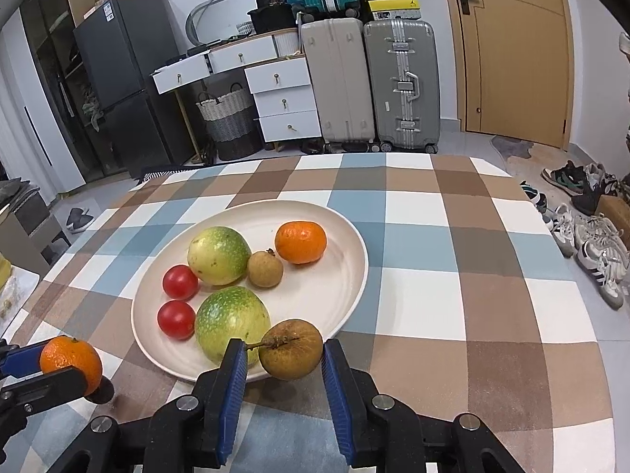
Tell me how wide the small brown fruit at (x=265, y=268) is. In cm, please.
The small brown fruit at (x=265, y=268): about 2.8 cm.
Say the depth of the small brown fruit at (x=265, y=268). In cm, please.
Looks like 22.3 cm.
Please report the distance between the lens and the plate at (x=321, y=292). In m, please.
The depth is 0.222 m.
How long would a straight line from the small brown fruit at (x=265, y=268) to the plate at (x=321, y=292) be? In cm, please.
My estimate is 4.6 cm.
